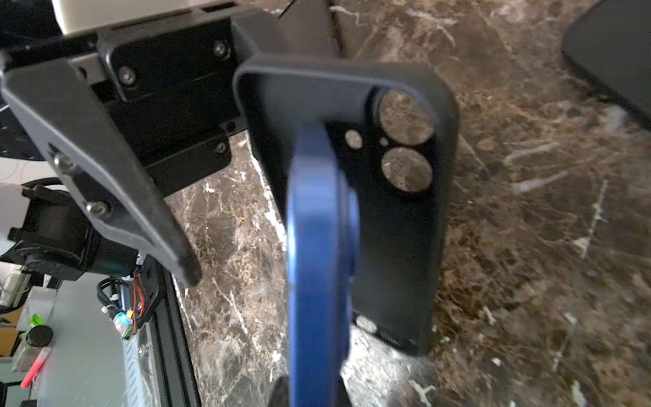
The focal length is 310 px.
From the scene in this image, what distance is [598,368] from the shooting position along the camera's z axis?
12.8cm

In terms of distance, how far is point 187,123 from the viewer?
0.471ft

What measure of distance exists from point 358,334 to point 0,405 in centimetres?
238.8

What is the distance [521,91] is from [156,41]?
184 millimetres

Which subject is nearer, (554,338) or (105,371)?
(554,338)

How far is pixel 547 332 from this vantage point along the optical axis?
14.1 centimetres

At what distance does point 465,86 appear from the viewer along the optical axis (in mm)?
201

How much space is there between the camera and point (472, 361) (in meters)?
0.15

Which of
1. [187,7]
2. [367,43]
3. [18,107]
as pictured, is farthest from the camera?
[367,43]

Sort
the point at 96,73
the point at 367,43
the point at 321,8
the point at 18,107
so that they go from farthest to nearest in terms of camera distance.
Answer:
the point at 321,8, the point at 367,43, the point at 96,73, the point at 18,107

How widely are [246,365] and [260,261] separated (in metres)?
0.08

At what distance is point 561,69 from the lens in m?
0.17

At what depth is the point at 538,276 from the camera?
0.15 m

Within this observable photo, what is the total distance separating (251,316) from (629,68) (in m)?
0.28

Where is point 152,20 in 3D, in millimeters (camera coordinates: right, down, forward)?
(-71, -69, 125)

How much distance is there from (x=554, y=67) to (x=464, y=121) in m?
0.05

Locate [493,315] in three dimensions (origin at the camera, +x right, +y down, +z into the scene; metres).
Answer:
(0.083, 0.052, 0.155)

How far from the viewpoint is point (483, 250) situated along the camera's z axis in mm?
167

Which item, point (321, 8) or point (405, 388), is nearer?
point (405, 388)

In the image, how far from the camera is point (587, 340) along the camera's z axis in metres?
0.13

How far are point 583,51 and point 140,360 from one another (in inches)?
18.52

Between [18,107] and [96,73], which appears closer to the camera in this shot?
[18,107]

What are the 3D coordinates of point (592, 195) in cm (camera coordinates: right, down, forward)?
(12.1, -0.3, 14.6)
